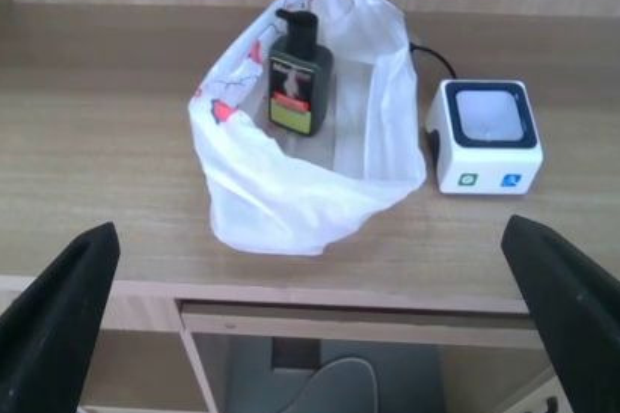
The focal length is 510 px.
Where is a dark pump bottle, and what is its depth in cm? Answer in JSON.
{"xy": [300, 59], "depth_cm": 51.7}
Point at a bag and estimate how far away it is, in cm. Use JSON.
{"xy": [294, 201], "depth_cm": 44.6}
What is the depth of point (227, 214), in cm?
44.5
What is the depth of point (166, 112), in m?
0.621
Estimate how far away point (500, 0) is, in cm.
72.0
